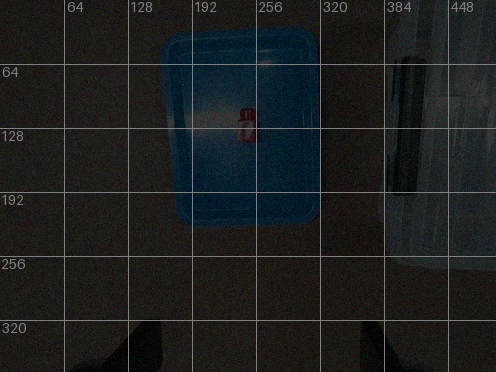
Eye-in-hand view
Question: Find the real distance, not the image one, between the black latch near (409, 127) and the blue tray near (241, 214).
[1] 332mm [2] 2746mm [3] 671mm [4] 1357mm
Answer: 1

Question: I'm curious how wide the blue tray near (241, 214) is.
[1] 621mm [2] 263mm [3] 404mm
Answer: 2

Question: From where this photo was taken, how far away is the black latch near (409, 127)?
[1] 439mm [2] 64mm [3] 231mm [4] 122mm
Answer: 1

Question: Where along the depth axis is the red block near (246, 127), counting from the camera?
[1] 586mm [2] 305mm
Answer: 1

